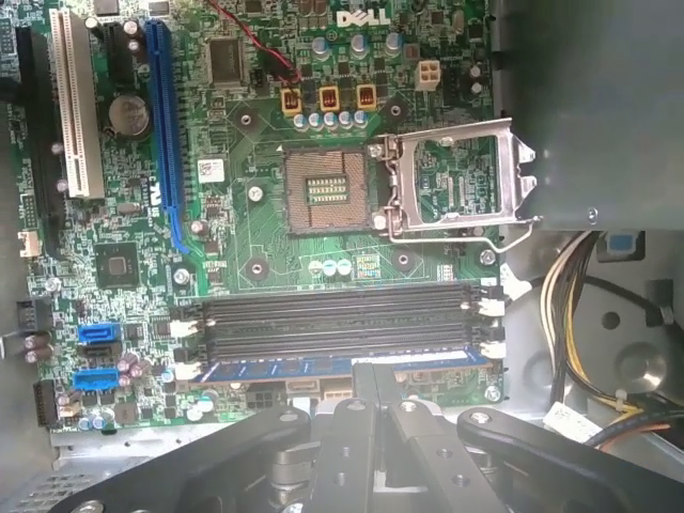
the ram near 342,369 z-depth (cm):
19.5
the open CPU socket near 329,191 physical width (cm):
4.0
